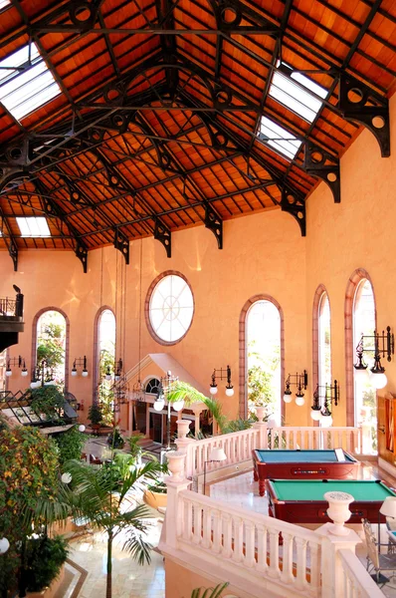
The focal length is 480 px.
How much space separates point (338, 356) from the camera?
41.7ft

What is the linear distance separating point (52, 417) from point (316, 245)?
11083mm

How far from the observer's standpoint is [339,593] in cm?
503

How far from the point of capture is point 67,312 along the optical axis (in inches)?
1052

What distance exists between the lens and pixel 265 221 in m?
18.1

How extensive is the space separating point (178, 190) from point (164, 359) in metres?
7.31

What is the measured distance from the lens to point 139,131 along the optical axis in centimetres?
1781

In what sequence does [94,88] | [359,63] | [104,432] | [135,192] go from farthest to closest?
1. [104,432]
2. [135,192]
3. [94,88]
4. [359,63]

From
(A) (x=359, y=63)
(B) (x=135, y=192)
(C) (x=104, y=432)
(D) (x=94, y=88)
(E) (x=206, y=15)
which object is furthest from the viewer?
(C) (x=104, y=432)

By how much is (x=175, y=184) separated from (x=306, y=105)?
8.45 meters

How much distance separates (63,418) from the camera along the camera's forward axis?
17.6 m

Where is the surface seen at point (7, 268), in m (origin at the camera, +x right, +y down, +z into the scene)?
(-10.74, -1.71, 26.86)

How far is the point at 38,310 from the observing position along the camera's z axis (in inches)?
1051

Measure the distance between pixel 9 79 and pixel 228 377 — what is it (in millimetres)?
12368

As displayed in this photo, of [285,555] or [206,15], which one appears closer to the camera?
[285,555]

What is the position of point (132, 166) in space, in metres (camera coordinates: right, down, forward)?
(-2.62, -5.31, 19.17)

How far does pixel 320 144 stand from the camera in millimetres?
12750

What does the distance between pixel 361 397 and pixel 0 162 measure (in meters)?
12.2

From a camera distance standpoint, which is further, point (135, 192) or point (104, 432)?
point (104, 432)

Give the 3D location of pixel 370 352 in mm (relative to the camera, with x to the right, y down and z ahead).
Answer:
(3990, 1230, 11008)

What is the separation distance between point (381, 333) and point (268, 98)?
6.70 metres

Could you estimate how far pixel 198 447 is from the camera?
983 cm
